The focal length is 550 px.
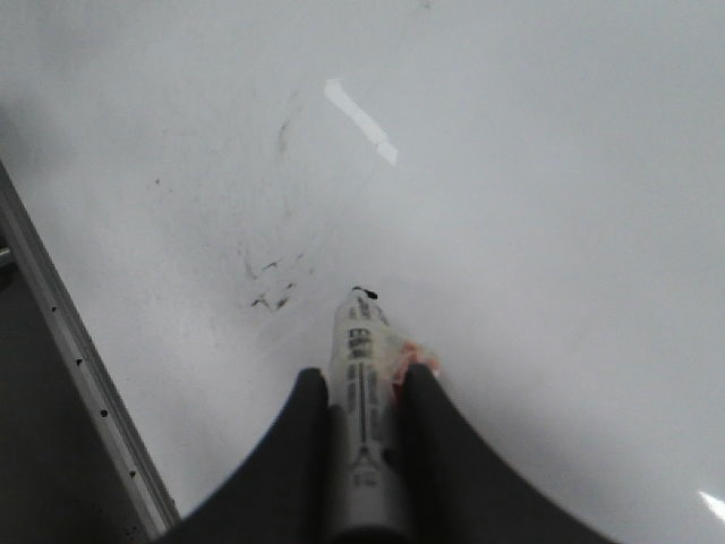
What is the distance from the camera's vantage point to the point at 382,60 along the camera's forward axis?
205mm

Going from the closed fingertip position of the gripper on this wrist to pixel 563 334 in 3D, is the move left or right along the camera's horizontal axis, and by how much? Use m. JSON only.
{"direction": "right", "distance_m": 0.059}

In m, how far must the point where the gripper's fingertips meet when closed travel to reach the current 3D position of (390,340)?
0.046

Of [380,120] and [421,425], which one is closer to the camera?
[421,425]

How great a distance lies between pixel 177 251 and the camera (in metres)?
0.247

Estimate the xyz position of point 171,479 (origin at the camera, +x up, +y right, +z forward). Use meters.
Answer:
(-0.096, -0.085, 0.244)

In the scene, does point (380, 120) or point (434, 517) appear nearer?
point (434, 517)

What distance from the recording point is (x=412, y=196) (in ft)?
0.641

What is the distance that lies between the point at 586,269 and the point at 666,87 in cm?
5.7

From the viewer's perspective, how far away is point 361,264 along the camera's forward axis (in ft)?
0.667

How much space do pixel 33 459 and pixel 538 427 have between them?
46.80 inches

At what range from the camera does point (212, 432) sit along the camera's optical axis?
23.3 cm

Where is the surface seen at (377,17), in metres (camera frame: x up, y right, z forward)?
(0.090, 0.004, 0.207)

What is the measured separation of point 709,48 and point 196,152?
0.193m

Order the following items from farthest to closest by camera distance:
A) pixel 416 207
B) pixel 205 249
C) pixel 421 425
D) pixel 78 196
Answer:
pixel 78 196, pixel 205 249, pixel 416 207, pixel 421 425

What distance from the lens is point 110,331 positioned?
26.7 cm

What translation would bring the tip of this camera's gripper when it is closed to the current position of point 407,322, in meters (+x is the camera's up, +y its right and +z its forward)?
(0.010, 0.013, 0.076)

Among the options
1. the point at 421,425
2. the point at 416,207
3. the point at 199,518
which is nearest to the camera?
the point at 199,518

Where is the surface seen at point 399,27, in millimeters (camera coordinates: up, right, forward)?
(85, 12, 203)

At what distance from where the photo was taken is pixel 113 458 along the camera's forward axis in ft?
0.836

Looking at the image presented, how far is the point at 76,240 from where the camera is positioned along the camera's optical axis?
0.283 m

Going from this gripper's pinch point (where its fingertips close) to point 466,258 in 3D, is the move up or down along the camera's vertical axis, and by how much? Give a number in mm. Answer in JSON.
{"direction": "up", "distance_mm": 32}

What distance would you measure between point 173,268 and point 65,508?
1.035m

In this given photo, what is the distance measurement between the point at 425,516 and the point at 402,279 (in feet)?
0.393

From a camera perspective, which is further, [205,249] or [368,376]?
[205,249]

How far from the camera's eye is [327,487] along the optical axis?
8.5cm

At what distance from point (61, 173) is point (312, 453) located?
26.9 cm
